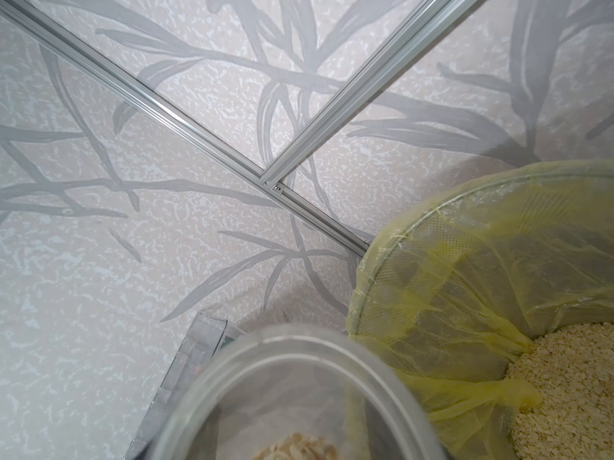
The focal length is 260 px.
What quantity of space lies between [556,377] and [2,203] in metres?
0.796

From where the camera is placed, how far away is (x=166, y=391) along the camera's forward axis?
423 mm

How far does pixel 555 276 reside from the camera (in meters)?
0.284

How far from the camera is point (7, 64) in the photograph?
1.308ft

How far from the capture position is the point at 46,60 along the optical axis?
1.410 ft

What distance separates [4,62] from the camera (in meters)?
0.397

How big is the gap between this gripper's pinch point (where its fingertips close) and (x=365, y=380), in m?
0.029

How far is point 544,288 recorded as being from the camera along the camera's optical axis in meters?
0.302

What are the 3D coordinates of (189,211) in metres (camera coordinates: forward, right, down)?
(0.511, -0.239, -0.034)

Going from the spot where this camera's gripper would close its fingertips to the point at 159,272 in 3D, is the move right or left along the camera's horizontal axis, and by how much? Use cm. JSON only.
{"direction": "left", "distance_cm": 26.7}

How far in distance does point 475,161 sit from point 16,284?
2.346ft

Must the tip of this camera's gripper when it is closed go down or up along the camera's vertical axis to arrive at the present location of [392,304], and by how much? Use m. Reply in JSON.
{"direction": "down", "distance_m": 0.027}

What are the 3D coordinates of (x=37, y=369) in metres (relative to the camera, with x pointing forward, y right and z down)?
(0.344, -0.386, 0.186)

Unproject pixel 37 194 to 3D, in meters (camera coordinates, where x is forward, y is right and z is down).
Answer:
(0.385, -0.430, -0.053)

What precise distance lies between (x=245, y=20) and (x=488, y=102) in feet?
1.106

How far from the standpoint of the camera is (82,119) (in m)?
0.441

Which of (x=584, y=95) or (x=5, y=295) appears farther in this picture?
(x=5, y=295)

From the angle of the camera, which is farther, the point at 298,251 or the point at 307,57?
the point at 298,251

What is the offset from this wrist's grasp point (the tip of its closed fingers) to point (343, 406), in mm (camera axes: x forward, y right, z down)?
(11, 20, 16)

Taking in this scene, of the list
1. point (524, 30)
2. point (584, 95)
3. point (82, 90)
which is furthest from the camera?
point (82, 90)

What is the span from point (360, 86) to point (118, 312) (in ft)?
1.614

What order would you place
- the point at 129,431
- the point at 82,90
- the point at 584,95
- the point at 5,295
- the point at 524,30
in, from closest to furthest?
the point at 524,30 < the point at 584,95 < the point at 5,295 < the point at 129,431 < the point at 82,90

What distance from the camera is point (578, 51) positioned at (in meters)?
0.289

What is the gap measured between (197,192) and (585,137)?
610mm

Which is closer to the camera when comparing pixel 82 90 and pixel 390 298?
pixel 390 298

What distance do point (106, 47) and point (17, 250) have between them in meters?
0.349

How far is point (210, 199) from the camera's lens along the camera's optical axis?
539mm
